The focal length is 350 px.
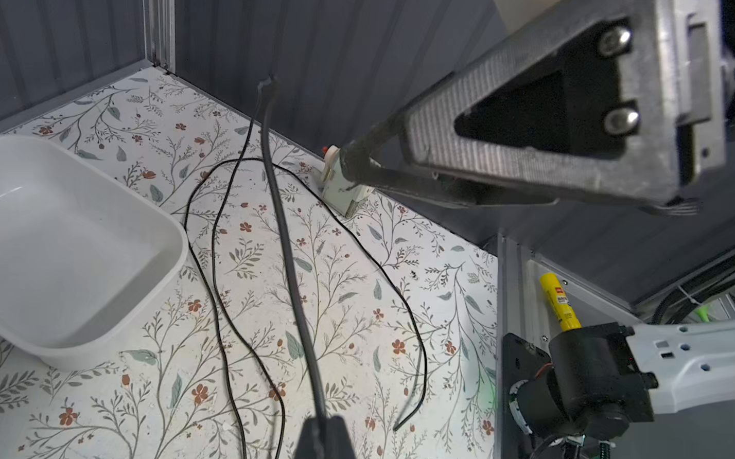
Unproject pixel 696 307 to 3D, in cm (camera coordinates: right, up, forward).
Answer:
(52.3, -11.9, 63.5)

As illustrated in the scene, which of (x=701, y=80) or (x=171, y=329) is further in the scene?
(x=171, y=329)

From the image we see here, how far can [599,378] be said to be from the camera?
1.164 feet

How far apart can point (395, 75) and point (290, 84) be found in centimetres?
19.1

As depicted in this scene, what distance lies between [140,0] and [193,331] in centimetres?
55.8

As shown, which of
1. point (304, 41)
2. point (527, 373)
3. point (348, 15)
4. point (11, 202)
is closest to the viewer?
point (11, 202)

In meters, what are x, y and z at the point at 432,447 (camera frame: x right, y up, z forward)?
(0.067, -0.221, 0.380)

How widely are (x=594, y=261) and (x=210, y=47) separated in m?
0.79

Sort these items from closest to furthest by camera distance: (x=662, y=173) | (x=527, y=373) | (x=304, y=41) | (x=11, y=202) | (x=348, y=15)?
(x=662, y=173), (x=11, y=202), (x=527, y=373), (x=348, y=15), (x=304, y=41)

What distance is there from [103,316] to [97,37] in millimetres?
452

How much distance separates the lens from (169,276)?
0.997ft

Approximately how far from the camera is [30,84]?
0.44m

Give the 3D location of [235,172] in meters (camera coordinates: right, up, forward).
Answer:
(-0.204, 0.081, 0.510)

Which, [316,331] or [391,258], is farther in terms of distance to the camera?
[391,258]

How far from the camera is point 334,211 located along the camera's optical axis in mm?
548

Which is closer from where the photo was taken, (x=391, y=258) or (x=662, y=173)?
(x=662, y=173)

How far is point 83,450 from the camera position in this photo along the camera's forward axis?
250 millimetres

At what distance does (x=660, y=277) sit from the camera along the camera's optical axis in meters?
0.66

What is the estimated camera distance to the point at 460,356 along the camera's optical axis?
0.47 m

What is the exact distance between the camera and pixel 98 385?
0.28 m

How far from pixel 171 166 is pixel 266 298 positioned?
0.24m

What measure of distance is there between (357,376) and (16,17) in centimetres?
59.6

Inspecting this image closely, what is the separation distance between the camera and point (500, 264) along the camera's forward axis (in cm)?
63.2
